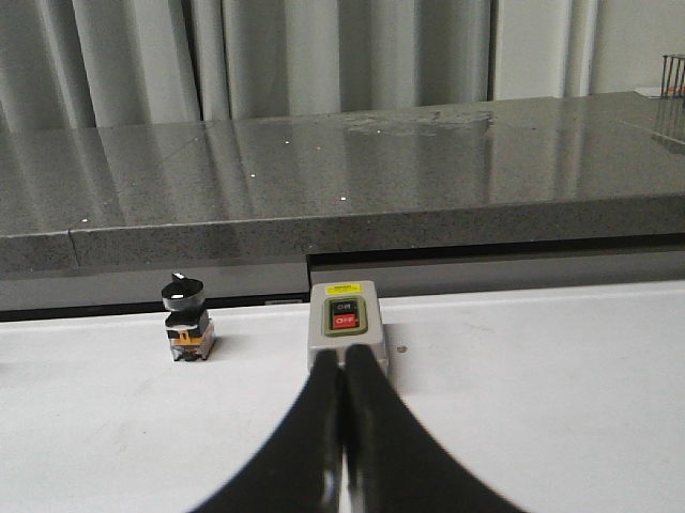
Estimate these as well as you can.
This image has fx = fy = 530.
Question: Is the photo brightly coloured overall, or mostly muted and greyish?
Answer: Mostly muted and greyish

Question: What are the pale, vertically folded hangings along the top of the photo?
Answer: Curtains

Question: From this vantage point, how far off is the spot @ 187,322, in cm? Round it. Digits only.
Answer: 44

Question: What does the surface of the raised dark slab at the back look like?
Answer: It is a glossy, speckled grey stone-like surface with reflections.

